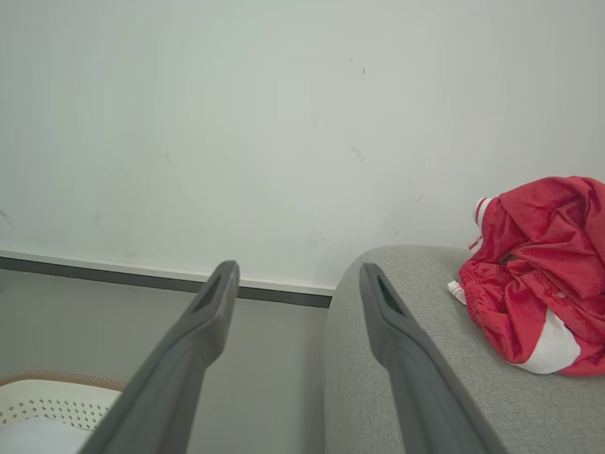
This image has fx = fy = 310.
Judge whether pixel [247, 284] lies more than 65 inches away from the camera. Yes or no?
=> no
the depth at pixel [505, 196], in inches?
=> Around 13.4 inches.
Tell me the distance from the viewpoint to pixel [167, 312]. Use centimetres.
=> Somewhere near 77.5 centimetres.
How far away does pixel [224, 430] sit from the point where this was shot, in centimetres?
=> Estimated at 52.3 centimetres.
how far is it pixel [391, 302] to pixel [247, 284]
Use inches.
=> The distance is about 30.4 inches.
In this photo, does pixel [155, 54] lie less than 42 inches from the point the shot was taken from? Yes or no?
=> yes
